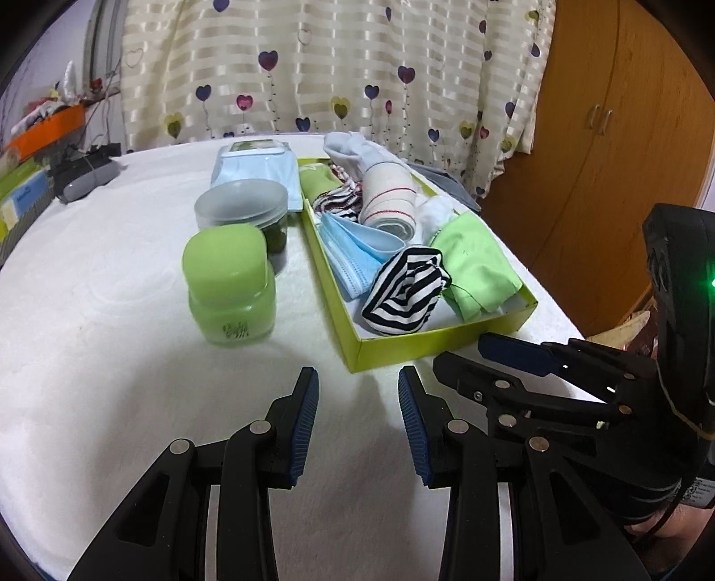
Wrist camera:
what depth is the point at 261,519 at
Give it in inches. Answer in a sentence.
The estimated depth of the point at 261,519 from the camera is 1.8 inches.
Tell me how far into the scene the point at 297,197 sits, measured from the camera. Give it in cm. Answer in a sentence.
From where the picture was taken, the point at 297,197 is about 22.9 centimetres away.
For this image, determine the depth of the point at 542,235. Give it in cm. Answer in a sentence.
Relative to the camera, the point at 542,235 sits at a depth of 81.6 centimetres.
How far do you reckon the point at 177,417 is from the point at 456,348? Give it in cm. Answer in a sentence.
The real-world distance between the point at 177,417 and the point at 456,348 is approximately 18.3 centimetres.
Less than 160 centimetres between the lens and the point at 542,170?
Yes.
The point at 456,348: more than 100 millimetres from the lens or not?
Yes.
